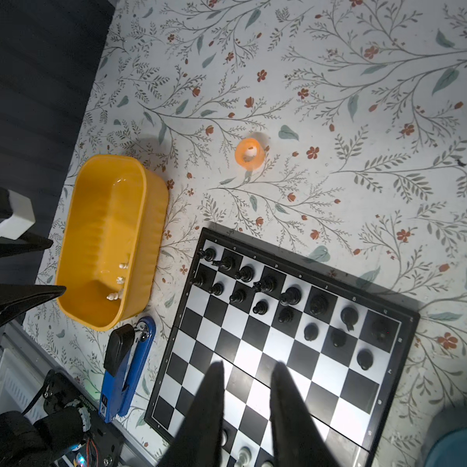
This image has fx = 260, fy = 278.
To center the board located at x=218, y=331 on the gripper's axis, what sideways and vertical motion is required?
3.7 cm left; 18.8 cm down
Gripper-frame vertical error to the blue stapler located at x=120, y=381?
28.4 cm down
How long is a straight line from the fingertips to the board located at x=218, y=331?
27.3 cm
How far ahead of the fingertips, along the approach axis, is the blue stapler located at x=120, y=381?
19.5 cm
